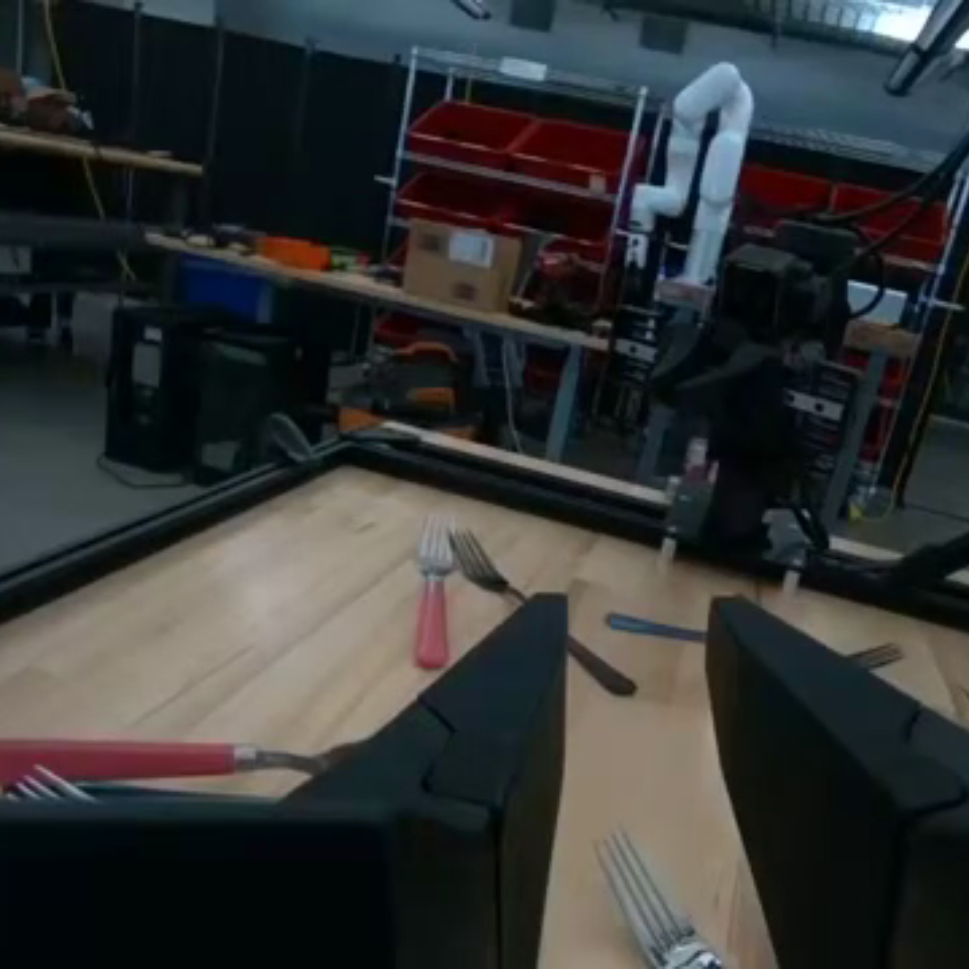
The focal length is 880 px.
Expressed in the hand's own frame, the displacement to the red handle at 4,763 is 228 millimetres left, 154 millimetres down and 178 millimetres forward.
